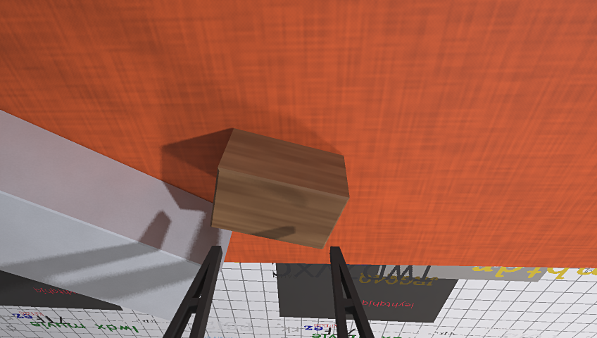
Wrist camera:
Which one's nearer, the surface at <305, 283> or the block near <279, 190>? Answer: block near <279, 190>
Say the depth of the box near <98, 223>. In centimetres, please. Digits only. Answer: 15.6
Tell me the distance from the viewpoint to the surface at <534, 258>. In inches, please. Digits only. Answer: 9.1
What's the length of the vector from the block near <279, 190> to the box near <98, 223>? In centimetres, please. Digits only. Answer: 9.7
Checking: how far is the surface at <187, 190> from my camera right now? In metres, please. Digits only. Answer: 0.201
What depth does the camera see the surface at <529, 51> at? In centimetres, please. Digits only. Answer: 13.9
